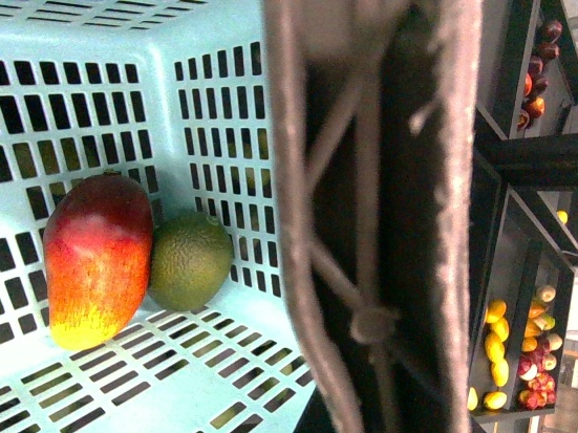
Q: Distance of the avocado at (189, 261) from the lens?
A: Its depth is about 28.2cm.
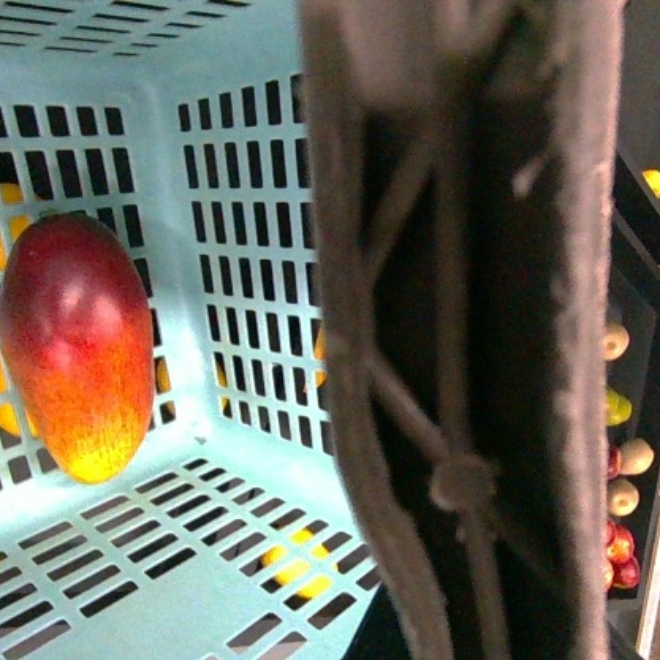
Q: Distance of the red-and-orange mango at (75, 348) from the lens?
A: Its depth is about 25.2cm.
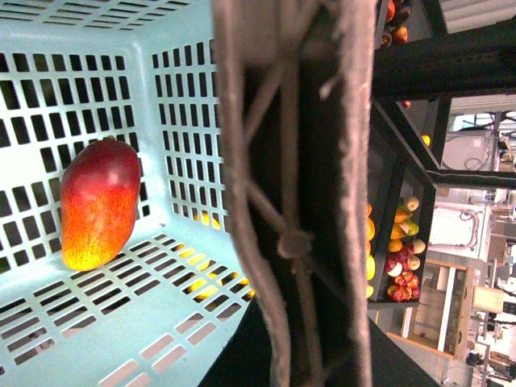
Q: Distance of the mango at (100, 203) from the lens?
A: Its depth is about 25.1cm.
